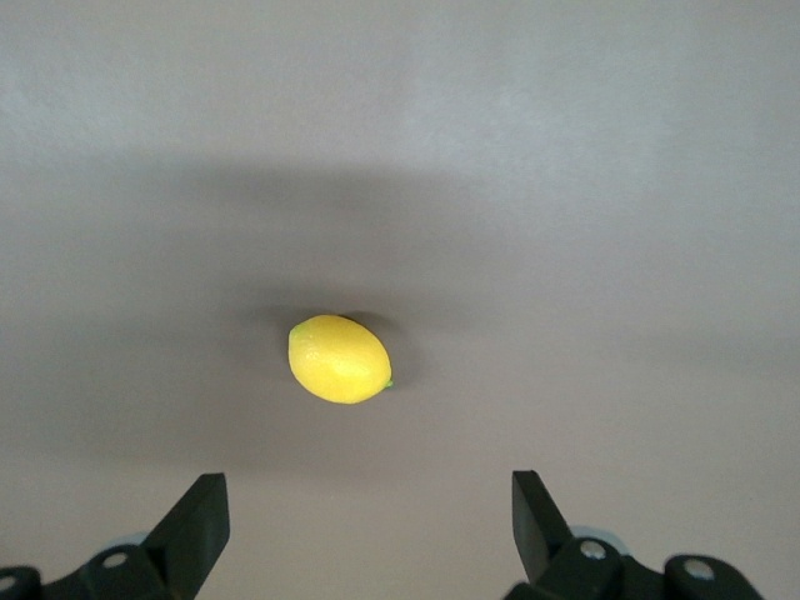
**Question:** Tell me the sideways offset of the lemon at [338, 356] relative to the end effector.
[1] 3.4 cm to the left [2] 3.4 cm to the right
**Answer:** 1

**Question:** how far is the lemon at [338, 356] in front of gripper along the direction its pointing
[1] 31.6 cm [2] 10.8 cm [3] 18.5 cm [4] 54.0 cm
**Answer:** 3

